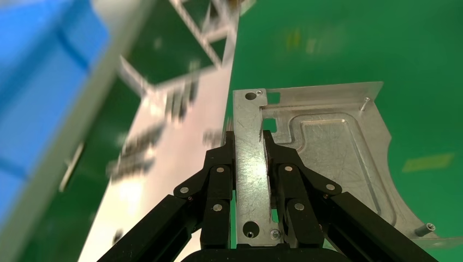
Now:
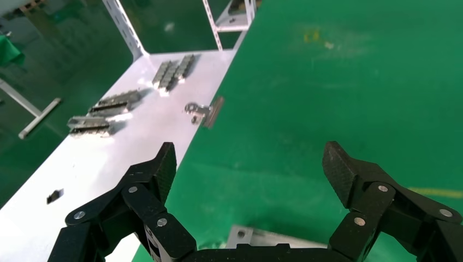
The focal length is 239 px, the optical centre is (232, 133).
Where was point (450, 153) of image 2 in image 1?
out of view
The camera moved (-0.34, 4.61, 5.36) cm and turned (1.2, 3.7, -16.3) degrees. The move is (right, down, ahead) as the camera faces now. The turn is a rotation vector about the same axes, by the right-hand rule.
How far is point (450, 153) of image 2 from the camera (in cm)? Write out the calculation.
Same point in image 1: out of view, so can't triangulate
Depth by eye ≈ 28.9 cm
